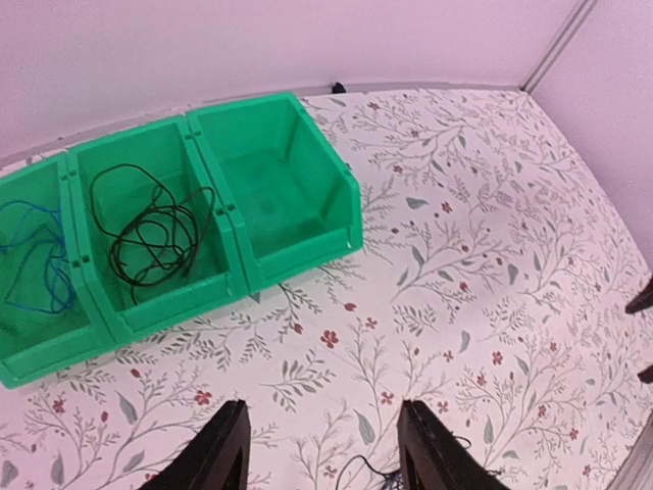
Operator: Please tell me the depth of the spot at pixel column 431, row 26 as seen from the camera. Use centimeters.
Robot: 48.1
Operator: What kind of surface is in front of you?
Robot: It is a table covered with a pale cloth or sheet printed with small red flowers and grey leafy stems.
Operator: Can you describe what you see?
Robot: I see three green bins in a row on a pale floral-patterned surface, one with blue wire, one with black wire and one empty, with another dark wire near my black gripper fingers at the bottom.
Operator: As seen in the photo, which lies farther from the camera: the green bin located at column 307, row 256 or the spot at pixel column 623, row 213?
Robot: spot at pixel column 623, row 213
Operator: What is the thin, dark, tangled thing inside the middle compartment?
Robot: It is a loosely coiled black wire or cable.
